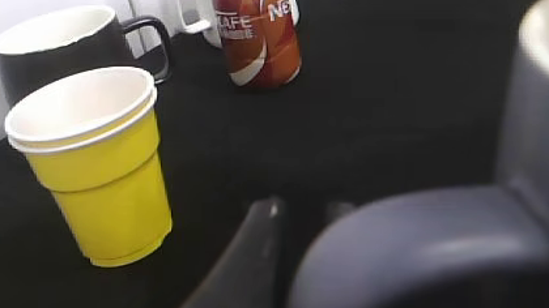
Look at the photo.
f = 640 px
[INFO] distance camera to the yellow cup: 29.7 centimeters
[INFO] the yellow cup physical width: 5.8 centimeters
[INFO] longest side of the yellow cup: 10.1 centimeters
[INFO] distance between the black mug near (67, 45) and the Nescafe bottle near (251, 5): 12.8 centimeters
